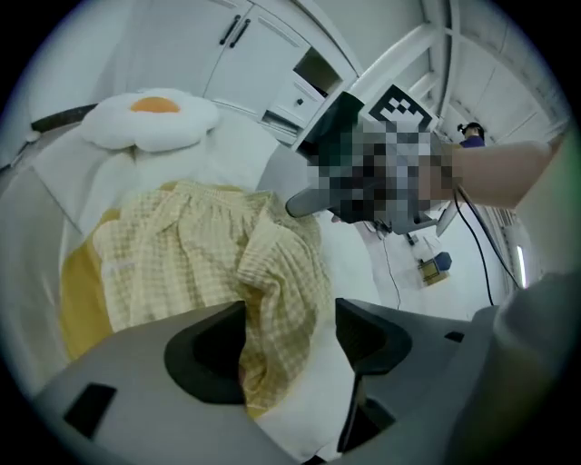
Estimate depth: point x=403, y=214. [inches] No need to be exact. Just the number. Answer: 5
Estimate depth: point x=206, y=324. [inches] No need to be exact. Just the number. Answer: 2
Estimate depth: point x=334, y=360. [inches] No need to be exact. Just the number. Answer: 6
